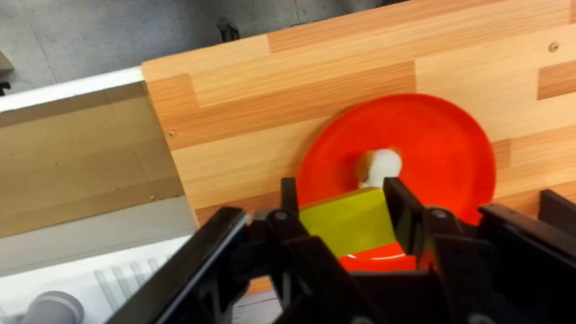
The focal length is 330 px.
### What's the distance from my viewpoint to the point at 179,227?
35.6 centimetres.

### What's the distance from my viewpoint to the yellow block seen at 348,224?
15.9 centimetres.

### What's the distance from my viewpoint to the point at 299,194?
30.2 centimetres.

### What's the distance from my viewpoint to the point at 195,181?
30.5 centimetres.

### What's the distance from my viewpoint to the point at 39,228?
41.9 centimetres.

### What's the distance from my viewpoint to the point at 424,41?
27.8 centimetres.

